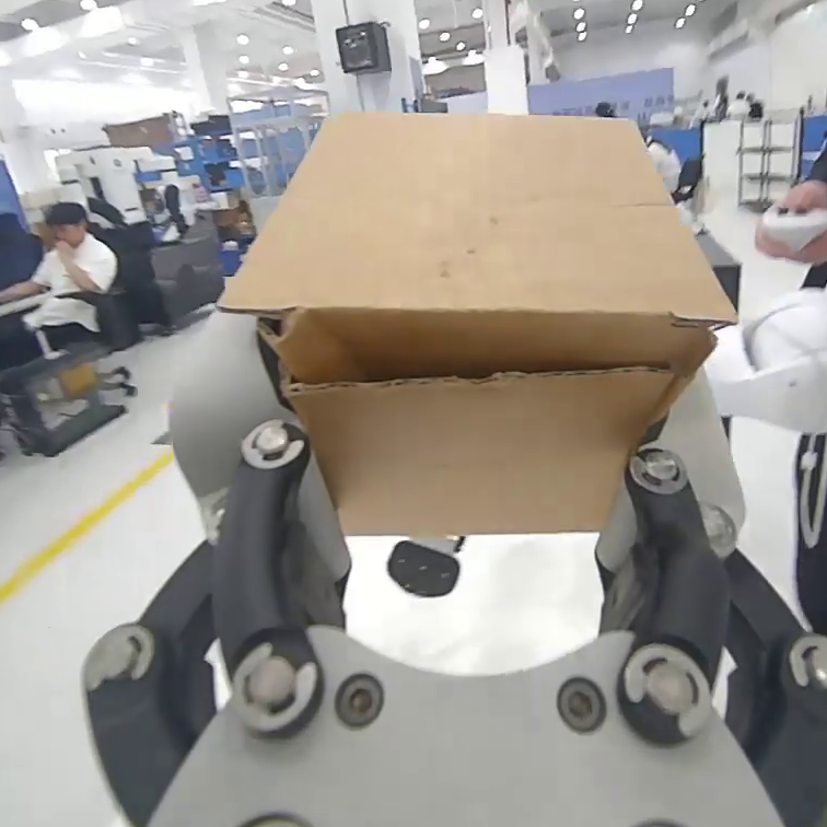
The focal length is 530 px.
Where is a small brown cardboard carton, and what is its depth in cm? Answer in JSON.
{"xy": [485, 300], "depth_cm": 8.4}
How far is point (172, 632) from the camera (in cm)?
7.7
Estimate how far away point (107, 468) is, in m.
2.344
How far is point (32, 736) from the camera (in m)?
1.176
